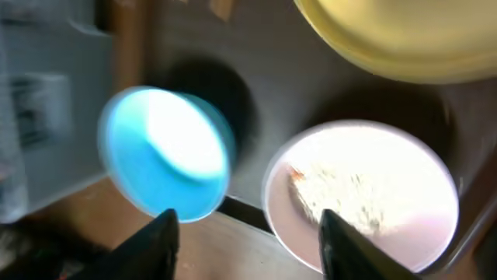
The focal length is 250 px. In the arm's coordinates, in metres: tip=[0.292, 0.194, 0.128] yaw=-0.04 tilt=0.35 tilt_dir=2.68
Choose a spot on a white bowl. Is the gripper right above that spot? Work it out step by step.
White bowl: at (411, 232)
Going straight down, the gripper lands at: (286, 156)
Offset right in the image ~ 0.089 m
Offset up in the image ~ -0.052 m
Image right, in the arm's axes = (cos(yaw), sin(yaw)) = (cos(-0.04), sin(-0.04)) = (0.999, -0.040)
Image up, in the arm's axes = (-sin(yaw), cos(yaw)) = (0.040, 0.999)
Move = offset right * image right + offset up * image up = 0.089 * (0.999, -0.040) + (-0.052) * (0.040, 0.999) = (0.087, -0.056) m
Target = tip + move = (0.292, 0.194) + (0.087, -0.056) = (0.379, 0.138) m
Length of the move = sqrt(0.087**2 + (-0.056)**2) = 0.103 m
Lined up (within 0.02 m)? 0.103 >= 0.02, so no
